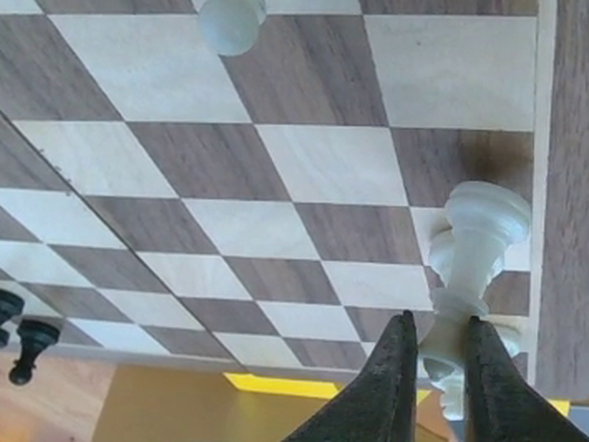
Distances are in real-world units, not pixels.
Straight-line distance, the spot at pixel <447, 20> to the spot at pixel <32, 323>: 0.239 metres.
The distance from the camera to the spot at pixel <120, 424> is 0.392 metres.
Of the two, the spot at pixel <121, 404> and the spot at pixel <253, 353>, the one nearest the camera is the spot at pixel <253, 353>.
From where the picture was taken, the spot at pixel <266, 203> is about 0.188 metres away.
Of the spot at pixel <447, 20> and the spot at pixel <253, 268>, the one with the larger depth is the spot at pixel <253, 268>.
